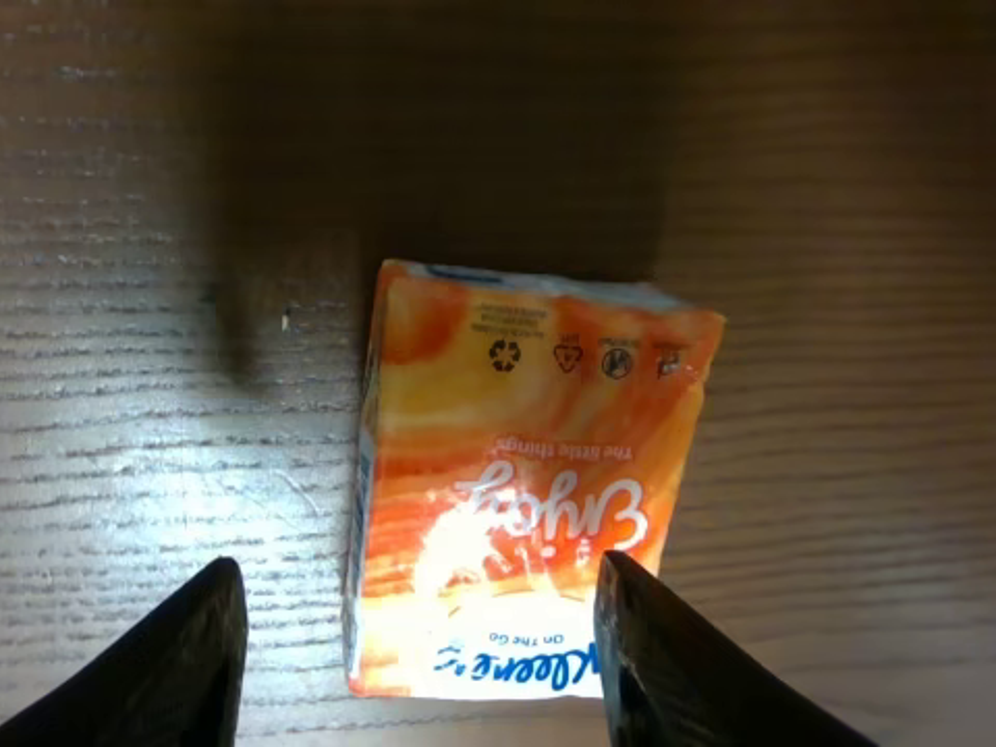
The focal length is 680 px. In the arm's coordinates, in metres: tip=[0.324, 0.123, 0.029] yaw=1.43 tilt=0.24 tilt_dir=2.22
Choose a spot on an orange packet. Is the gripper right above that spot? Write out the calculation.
Orange packet: at (536, 372)
Spot straight below the gripper: (395, 573)
Offset right in the picture ≈ 0.022 m
Offset up in the picture ≈ 0.032 m
Picture right, in the arm's axes = (cos(yaw), sin(yaw)) = (cos(1.43), sin(1.43)) = (0.140, 0.990)
Picture up, in the arm's axes = (-sin(yaw), cos(yaw)) = (-0.990, 0.140)
Move = offset right × picture right + offset up × picture up = 0.022 × (0.140, 0.990) + 0.032 × (-0.990, 0.140) = (-0.029, 0.026) m
New position = tip + move = (0.324, 0.123) + (-0.029, 0.026) = (0.295, 0.149) m
Distance to move = √((-0.029)² + 0.026²) = 0.039 m
Lined up (within 0.02 m)? 0.039 ≥ 0.02, so no
